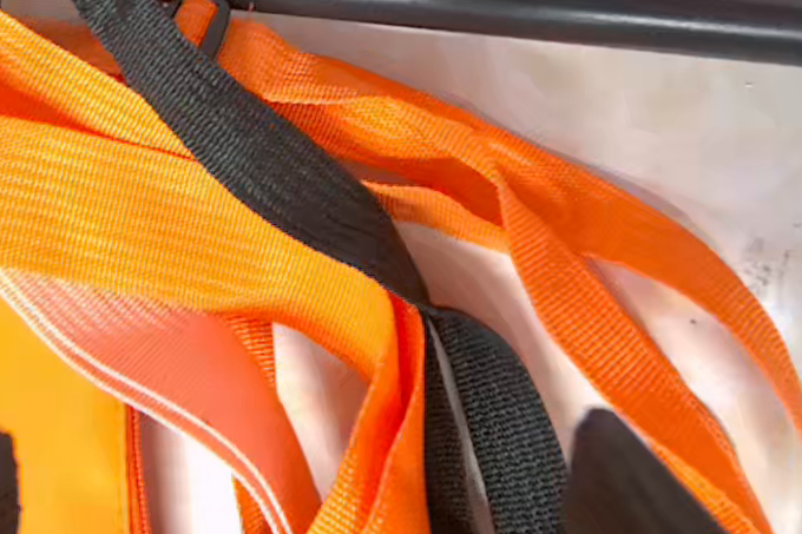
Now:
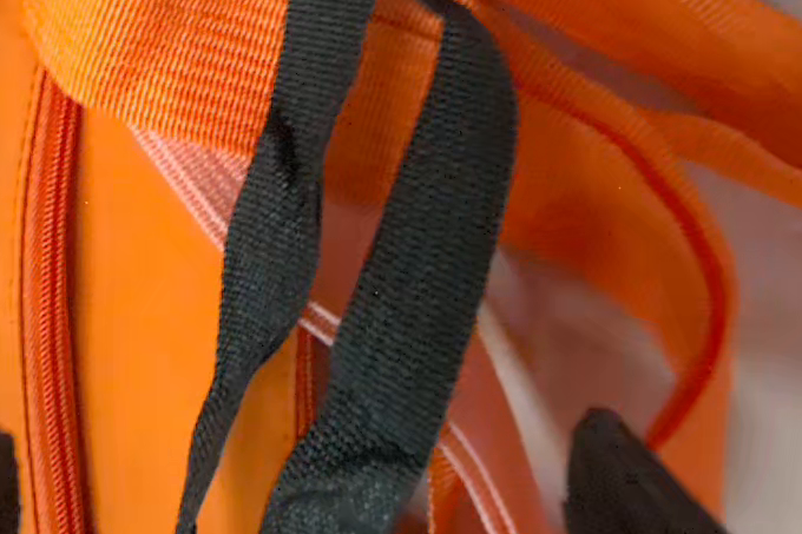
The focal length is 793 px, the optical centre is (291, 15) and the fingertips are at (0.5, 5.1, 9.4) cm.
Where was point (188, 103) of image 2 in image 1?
out of view
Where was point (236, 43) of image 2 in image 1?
[23, 176]
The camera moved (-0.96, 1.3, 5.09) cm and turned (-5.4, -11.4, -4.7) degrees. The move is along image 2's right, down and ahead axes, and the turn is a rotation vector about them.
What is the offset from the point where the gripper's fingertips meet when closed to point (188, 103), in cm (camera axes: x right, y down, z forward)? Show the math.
In image 1: out of view, so can't triangulate
Depth by eye ≈ 17.1 cm
Right of the camera = (x - centre x) × depth / focal length = (188 - 291) × 17.1 / 793 = -2.2 cm
Down from the camera = (y - centre y) × depth / focal length = (103 - 15) × 17.1 / 793 = 1.9 cm
Offset = (right, down, depth) - fingertips = (-2.2, 1.9, 17.1) - (0.5, 5.1, 9.4) = (-2.7, -3.2, 7.7) cm
If I closed now, would that point be between the fingertips? no
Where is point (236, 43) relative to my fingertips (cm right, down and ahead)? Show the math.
In image 1: (23, 176)
Lens distortion: small, but non-square pixels can throw off triangulation
Depth by eye ≈ 17.1 cm
Right of the camera = (x - centre x) × depth / focal length = (236 - 291) × 17.1 / 793 = -1.2 cm
Down from the camera = (y - centre y) × depth / focal length = (43 - 15) × 17.1 / 793 = 0.6 cm
Offset = (right, down, depth) - fingertips = (-1.2, 0.6, 17.1) - (0.5, 5.1, 9.4) = (-1.7, -4.5, 7.7) cm
If I closed now, would that point be between the fingertips? no
